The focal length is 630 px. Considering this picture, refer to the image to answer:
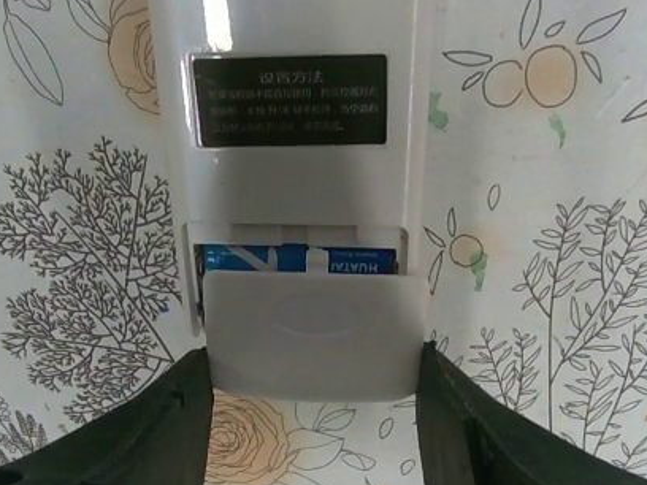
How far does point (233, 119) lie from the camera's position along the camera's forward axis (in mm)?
124

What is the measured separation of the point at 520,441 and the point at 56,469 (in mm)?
63

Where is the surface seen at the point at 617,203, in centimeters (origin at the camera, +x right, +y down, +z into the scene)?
(6.8, -0.9, 14.3)

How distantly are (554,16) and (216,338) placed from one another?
0.098 meters

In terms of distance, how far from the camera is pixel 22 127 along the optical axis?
14.6 centimetres

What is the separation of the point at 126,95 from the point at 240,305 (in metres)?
0.054

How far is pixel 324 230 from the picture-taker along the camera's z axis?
0.441 ft

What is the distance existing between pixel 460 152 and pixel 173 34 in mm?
66

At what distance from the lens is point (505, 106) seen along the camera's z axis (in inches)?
5.40

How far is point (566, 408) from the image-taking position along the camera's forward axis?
6.52 inches

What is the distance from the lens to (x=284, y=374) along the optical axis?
0.463ft

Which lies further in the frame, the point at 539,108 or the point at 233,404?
the point at 233,404

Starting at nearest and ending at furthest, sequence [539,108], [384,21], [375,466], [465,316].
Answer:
[384,21] < [539,108] < [465,316] < [375,466]

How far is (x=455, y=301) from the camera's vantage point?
156 mm

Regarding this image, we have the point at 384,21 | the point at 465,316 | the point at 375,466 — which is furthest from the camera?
the point at 375,466

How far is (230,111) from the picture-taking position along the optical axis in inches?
4.86

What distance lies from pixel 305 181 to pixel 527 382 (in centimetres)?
8.4

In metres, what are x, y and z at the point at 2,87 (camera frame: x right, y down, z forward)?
(-0.073, -0.035, 0.143)

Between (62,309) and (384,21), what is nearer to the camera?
(384,21)

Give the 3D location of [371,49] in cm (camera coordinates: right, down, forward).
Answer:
(0.9, -3.5, 11.7)

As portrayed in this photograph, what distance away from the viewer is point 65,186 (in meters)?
0.151

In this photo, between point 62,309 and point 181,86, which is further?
point 62,309

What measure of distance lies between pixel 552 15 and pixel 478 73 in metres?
0.018
